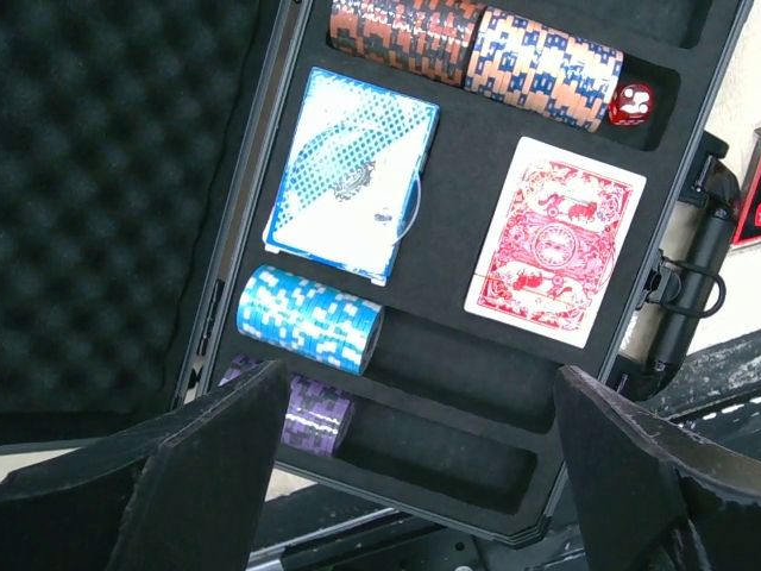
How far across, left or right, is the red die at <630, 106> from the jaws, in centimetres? right by 10.0
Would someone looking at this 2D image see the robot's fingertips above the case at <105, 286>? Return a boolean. false
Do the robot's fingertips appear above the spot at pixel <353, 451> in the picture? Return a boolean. true
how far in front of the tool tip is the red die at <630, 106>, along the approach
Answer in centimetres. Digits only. 16.0
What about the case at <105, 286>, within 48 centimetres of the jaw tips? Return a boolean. true
